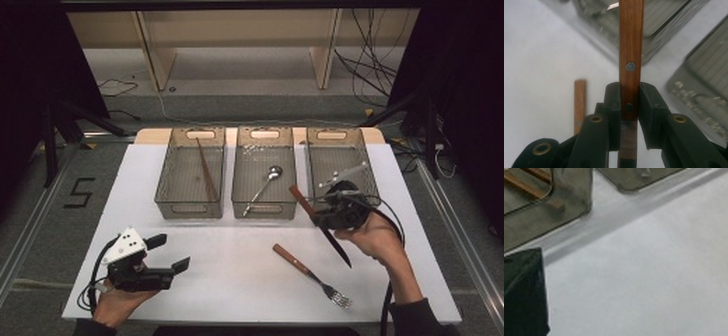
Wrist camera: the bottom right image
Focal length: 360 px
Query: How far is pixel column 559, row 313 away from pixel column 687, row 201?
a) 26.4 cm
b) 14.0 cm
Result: b
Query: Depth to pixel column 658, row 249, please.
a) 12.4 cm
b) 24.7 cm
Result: b
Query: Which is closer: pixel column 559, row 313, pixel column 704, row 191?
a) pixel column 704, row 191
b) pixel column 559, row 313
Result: b
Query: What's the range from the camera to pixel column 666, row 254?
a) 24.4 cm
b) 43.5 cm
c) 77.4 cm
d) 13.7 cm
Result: a
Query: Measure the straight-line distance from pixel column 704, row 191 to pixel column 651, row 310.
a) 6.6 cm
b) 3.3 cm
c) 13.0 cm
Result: c
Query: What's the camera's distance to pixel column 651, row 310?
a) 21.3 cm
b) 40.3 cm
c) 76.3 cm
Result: a
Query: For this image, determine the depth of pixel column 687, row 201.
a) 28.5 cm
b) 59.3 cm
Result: a
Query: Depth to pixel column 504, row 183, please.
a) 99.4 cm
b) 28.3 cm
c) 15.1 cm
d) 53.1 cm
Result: b
